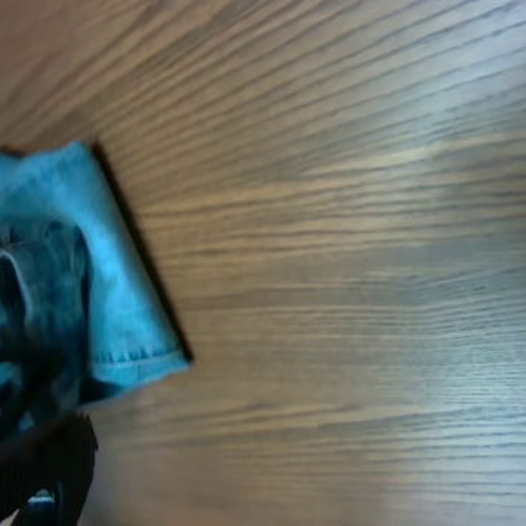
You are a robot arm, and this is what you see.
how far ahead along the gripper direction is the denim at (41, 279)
211 millimeters.

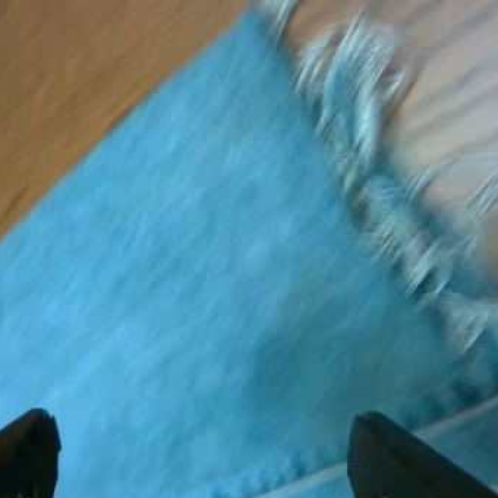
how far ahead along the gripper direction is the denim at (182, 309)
99 millimeters.

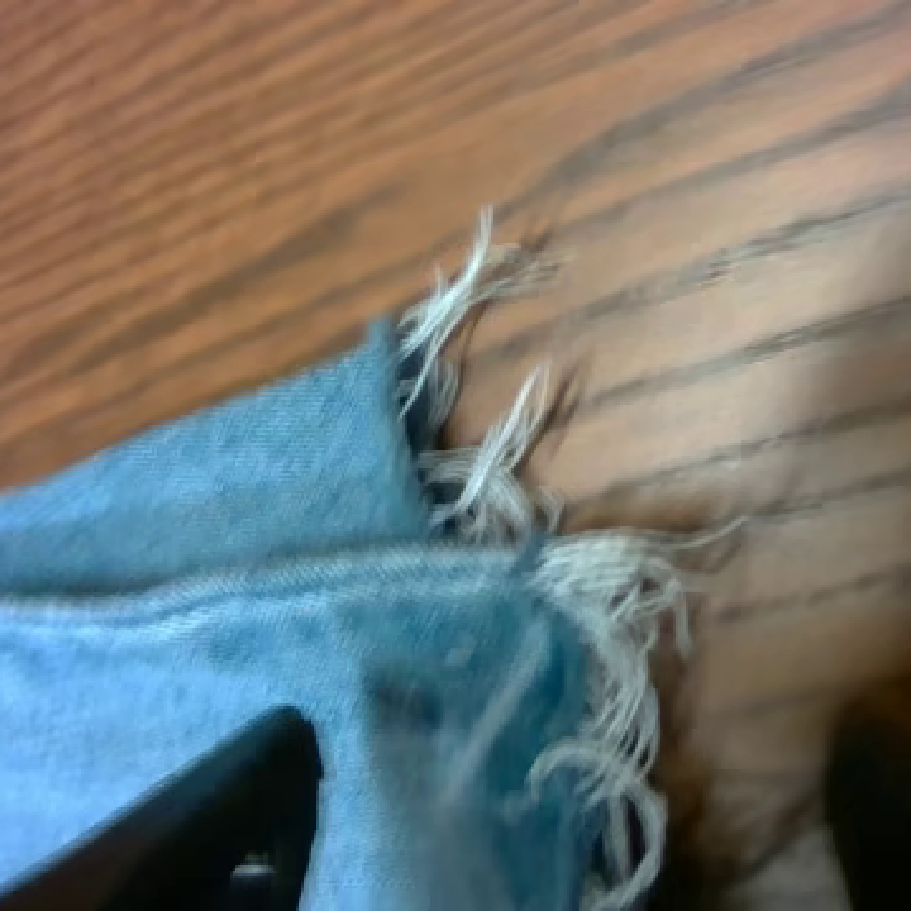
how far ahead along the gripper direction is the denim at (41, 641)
41 millimeters.

